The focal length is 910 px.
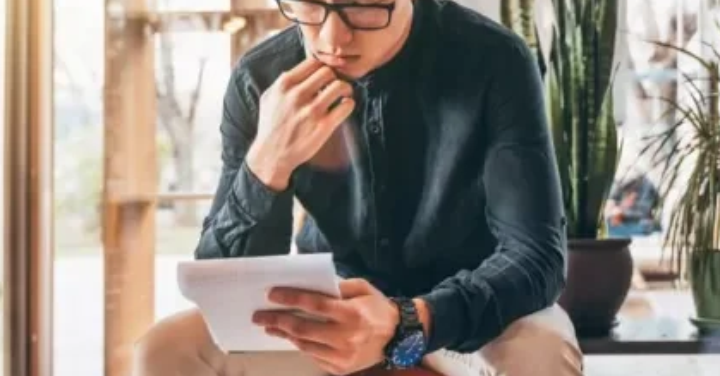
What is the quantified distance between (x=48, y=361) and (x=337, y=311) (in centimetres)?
152

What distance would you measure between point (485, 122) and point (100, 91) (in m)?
1.31

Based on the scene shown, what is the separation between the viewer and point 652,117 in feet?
8.08

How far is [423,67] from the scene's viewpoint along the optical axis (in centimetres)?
166

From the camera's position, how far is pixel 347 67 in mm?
1658

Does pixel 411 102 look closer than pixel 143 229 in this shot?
Yes

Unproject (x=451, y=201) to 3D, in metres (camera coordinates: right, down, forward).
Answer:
(0.16, 0.02, 1.61)

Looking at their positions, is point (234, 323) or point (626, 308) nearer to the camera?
point (234, 323)

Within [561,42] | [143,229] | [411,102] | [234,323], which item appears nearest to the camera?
[234,323]

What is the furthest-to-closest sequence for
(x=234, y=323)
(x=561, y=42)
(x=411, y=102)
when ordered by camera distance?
(x=561, y=42)
(x=411, y=102)
(x=234, y=323)

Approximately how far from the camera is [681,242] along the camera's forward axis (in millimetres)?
2123

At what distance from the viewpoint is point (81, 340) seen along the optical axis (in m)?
2.54

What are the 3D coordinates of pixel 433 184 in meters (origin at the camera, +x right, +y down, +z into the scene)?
(0.13, -0.01, 1.63)

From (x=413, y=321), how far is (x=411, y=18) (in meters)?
0.61

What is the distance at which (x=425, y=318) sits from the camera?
1365 millimetres

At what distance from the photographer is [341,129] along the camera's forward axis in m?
1.67

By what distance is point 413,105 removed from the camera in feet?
5.46

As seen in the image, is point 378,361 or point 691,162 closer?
point 378,361

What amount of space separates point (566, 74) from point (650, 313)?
0.72 m

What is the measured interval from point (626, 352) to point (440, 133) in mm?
726

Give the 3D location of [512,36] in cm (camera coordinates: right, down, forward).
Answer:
(28, -28, 167)

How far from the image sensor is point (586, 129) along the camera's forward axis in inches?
83.0

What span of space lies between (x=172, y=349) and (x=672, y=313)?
1.52 metres
